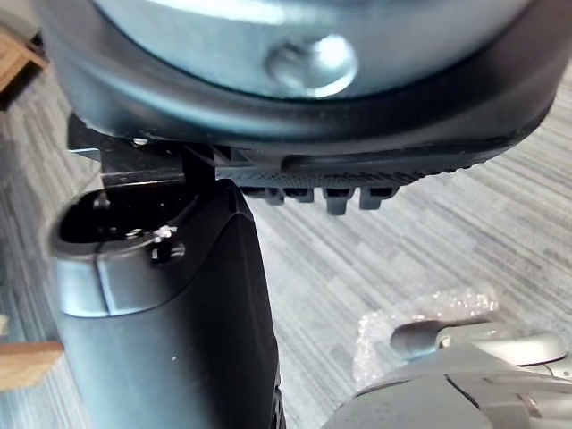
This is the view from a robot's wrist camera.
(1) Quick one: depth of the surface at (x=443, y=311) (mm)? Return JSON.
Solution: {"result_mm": 552}
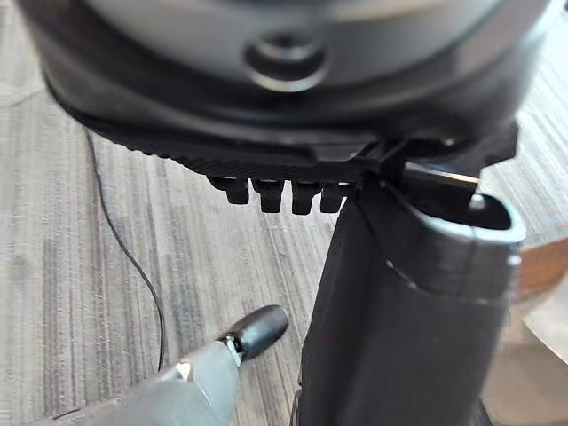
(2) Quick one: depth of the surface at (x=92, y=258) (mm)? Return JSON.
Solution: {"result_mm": 526}
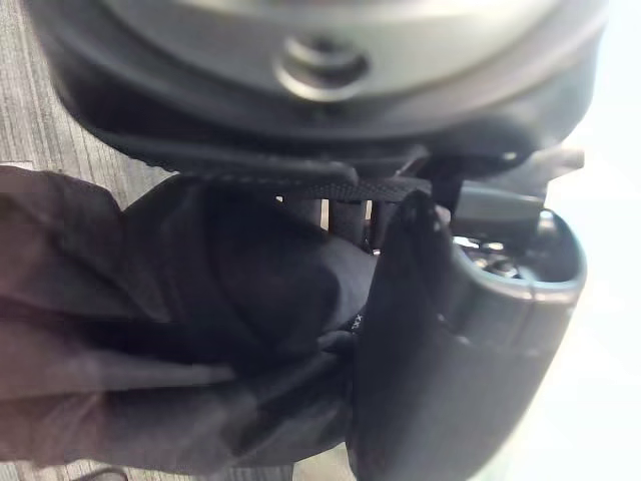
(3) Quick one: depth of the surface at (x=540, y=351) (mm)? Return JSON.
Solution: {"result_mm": 51}
